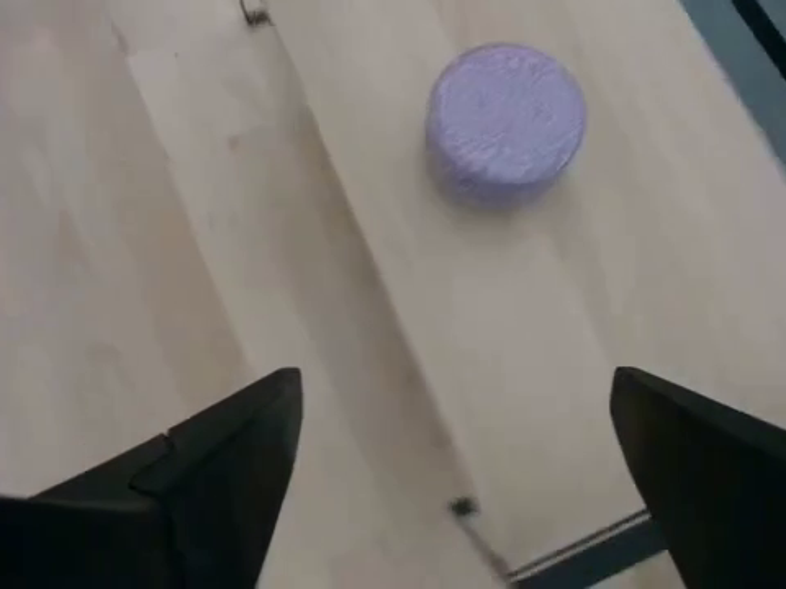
Fingers up or down in cam image for the purple patterned holder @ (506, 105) ... up
fingers to the purple patterned holder forward along the gripper's pointing direction (cm) ... 12.3
the purple patterned holder L/R of the gripper ... right
